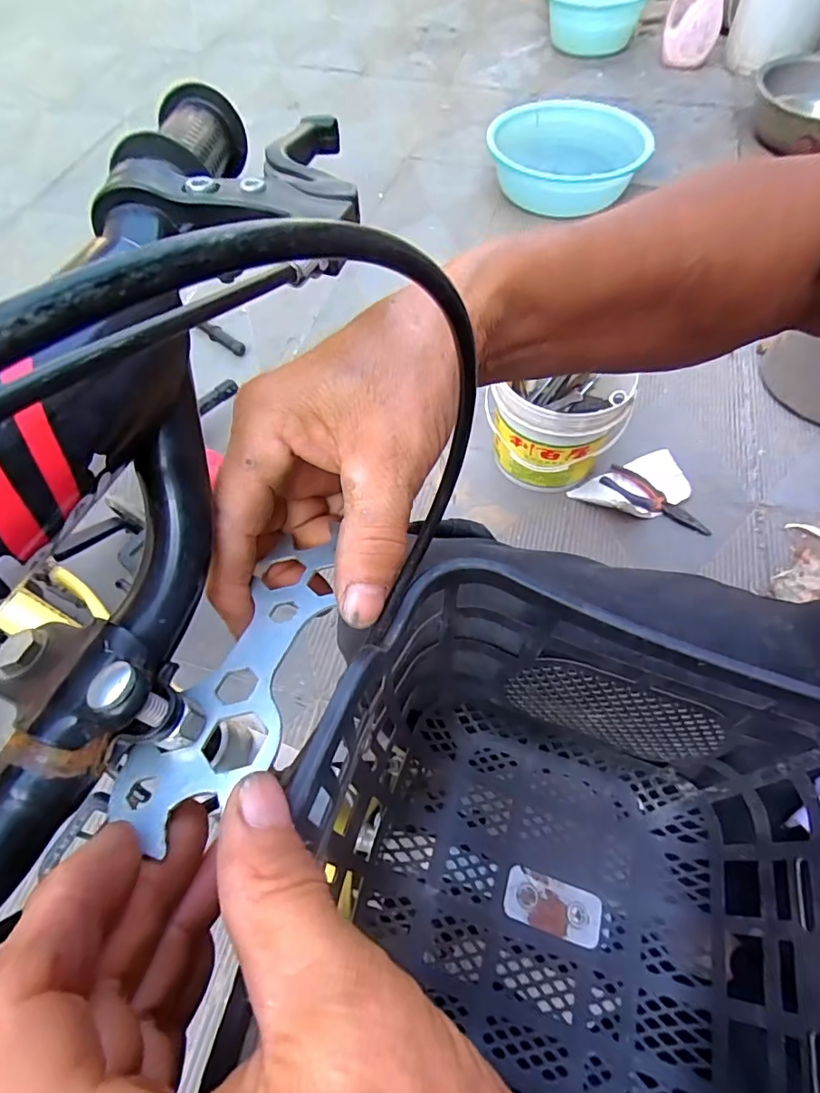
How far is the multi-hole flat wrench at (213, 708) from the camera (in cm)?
17.5
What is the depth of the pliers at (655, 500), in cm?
86.6
